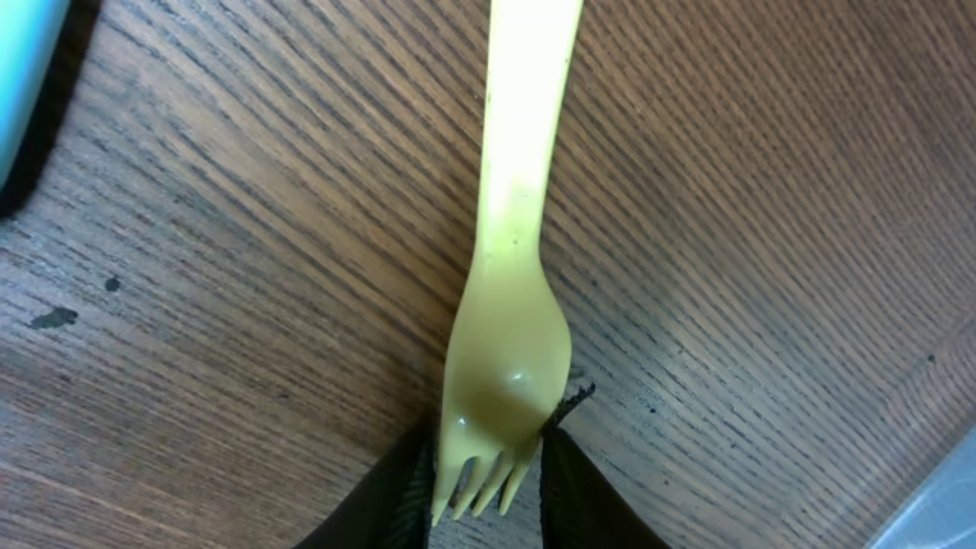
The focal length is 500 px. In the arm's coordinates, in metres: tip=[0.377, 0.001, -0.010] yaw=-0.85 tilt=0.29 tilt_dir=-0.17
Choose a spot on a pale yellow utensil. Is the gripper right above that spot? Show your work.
Pale yellow utensil: at (510, 349)
Going straight down, the gripper lands at: (482, 448)
Gap right in the picture ≈ 0.004 m
Gap up in the picture ≈ 0.020 m
Picture right, in the arm's axes = (cos(yaw), sin(yaw)) = (cos(-0.85), sin(-0.85)) = (0.660, -0.751)
Picture up, in the arm's axes = (-sin(yaw), cos(yaw)) = (0.751, 0.660)
Move = gap right * picture right + gap up * picture up = 0.004 * (0.660, -0.751) + 0.020 * (0.751, 0.660) = (0.018, 0.010) m
New position = tip + move = (0.377, 0.001) + (0.018, 0.010) = (0.395, 0.011) m
Length of the move = sqrt(0.018^2 + 0.010^2) = 0.021 m
Lined up (within 0.02 m)? 0.021 >= 0.02, so no
